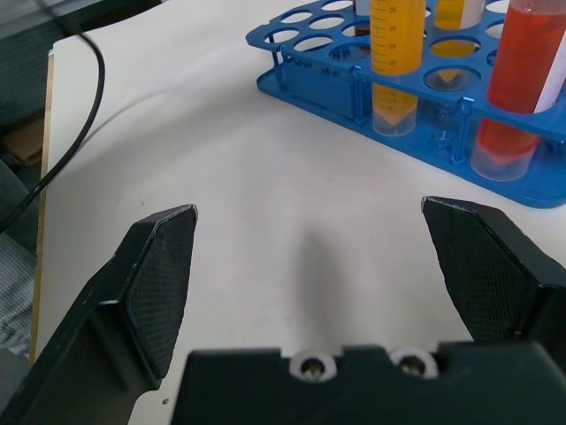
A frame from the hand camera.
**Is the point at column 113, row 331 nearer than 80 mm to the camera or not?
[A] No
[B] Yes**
[B] Yes

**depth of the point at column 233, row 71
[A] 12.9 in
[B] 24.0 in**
[A] 12.9 in

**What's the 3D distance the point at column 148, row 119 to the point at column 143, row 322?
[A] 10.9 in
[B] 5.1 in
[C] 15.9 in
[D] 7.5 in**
[A] 10.9 in

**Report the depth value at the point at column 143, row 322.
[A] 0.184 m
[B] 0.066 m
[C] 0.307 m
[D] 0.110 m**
[B] 0.066 m

